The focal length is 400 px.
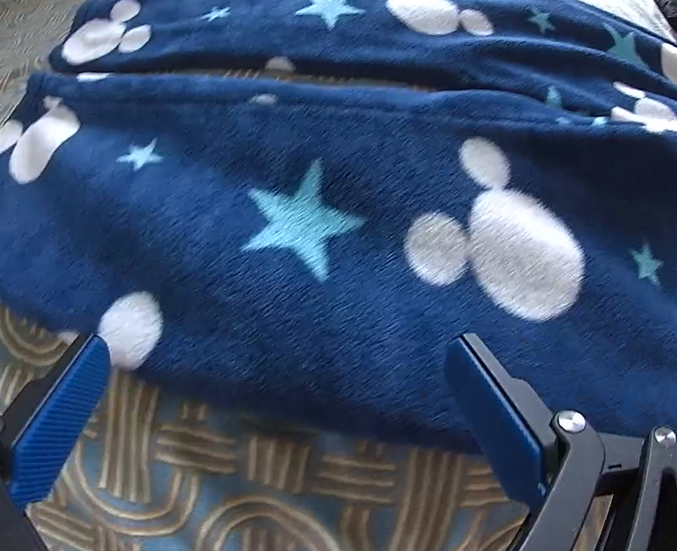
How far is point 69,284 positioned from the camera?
0.150 metres

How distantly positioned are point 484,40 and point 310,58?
0.446 feet

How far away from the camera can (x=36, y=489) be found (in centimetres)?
5.9

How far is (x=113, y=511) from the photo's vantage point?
0.126m

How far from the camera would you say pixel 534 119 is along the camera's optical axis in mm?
199

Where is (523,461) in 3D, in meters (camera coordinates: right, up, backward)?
(0.041, -0.041, -0.075)

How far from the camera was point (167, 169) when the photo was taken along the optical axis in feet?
0.603

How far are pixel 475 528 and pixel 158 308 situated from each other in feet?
0.511

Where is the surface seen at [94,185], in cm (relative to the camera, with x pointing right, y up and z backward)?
(-12.1, 4.3, -17.1)

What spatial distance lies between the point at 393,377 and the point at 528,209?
108 mm

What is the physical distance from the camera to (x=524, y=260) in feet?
0.549

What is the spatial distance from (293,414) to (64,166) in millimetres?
176

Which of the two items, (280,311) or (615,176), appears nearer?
(280,311)

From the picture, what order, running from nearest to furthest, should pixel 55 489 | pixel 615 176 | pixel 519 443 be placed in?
pixel 519 443
pixel 55 489
pixel 615 176

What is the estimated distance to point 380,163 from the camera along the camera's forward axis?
0.607 feet

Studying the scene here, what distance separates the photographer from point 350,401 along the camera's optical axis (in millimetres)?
136

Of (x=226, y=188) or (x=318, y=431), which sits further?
(x=226, y=188)

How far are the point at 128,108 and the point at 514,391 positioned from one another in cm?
23.7

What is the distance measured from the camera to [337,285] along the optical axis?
15.6 cm

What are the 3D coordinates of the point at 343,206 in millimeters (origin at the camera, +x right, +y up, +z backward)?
(2, 30, -175)

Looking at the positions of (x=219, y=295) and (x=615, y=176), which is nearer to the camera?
(x=219, y=295)

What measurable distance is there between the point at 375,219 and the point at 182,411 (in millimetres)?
113

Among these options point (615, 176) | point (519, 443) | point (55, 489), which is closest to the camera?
point (519, 443)
